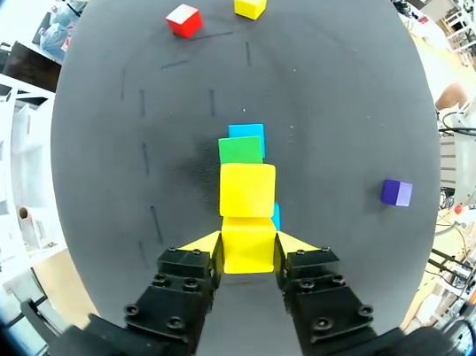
Give your best guess for how wide the yellow cube at pixel (245,183) is.
[A] 0.5 in
[B] 1.1 in
[B] 1.1 in
Camera-to-red cube at pixel (184,19) range?
[A] 6.1 in
[B] 3.2 in
[C] 11.7 in
[D] 1.7 in
[A] 6.1 in
the depth at the blue cube at pixel (238,130)?
[A] 6.3 in
[B] 3.8 in
[A] 6.3 in
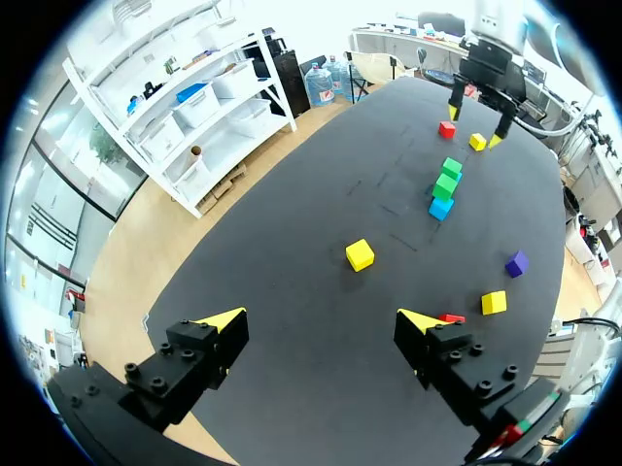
Camera-to-green cube at pixel (445,184) range?
[A] 16.3 in
[B] 10.4 in
[B] 10.4 in
the depth at the yellow cube at pixel (360,252)?
[A] 17.4 in
[B] 10.9 in
[B] 10.9 in
